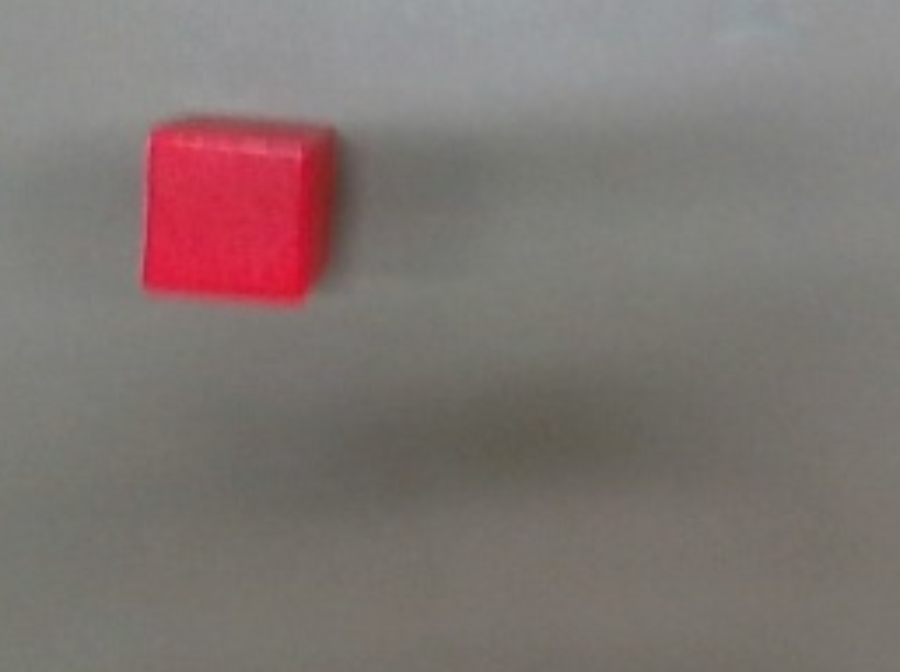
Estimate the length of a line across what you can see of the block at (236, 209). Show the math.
True size ≈ 5.3 cm
Edges: (229, 295), (244, 120)
Size in pixels = √((244 - 229)² + (295 - 120)²) = 176 px
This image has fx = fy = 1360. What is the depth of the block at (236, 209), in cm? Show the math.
Distance from the camera = focal length × true size / size in pixels = 1360 × 5.3 / 176 = 41.0 cm
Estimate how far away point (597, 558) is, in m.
0.48
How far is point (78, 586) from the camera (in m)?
0.48
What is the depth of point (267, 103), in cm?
44.2
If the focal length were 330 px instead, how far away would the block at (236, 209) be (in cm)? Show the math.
Distance from the camera = focal length × true size / size in pixels = 330 × 5.3 / 176 = 9.9 cm
